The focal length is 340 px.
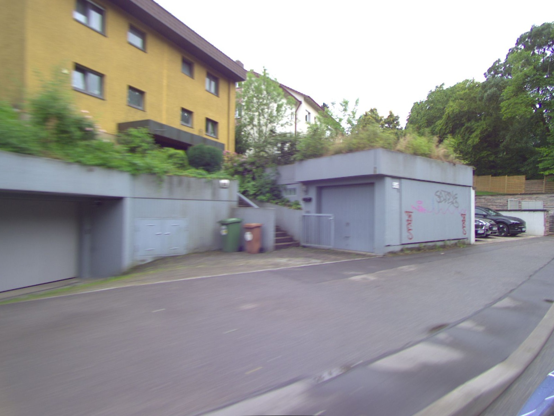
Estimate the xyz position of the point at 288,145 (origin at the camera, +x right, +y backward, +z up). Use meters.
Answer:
(0.46, -13.89, 2.44)

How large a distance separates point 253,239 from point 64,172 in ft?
17.4

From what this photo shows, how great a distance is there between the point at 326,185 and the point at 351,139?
205cm

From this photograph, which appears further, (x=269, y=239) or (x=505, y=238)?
(x=505, y=238)

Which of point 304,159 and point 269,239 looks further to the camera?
point 304,159

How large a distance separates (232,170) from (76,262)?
23.4 ft

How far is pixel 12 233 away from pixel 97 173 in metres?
2.34

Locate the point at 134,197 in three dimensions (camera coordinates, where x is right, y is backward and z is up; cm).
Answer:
(-421, -1029, 31)

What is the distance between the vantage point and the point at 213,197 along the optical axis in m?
11.8

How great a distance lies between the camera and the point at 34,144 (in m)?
7.71

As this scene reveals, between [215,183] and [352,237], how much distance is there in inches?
195

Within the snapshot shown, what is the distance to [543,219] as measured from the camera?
61.4 ft

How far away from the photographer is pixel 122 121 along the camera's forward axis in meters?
14.8

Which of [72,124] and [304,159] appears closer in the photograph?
[72,124]

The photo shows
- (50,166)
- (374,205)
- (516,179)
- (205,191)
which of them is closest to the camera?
(50,166)

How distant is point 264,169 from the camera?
1474 centimetres

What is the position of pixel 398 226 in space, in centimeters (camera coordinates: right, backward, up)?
(371, -1044, -56)

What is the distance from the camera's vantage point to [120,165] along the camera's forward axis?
32.5 feet

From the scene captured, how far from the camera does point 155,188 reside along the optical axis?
35.0 feet

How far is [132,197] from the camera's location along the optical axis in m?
10.2

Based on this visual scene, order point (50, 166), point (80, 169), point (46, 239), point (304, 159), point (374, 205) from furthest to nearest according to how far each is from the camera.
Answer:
point (304, 159) > point (374, 205) > point (46, 239) > point (80, 169) > point (50, 166)

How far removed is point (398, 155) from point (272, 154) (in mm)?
5933

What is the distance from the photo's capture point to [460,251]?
11048 millimetres
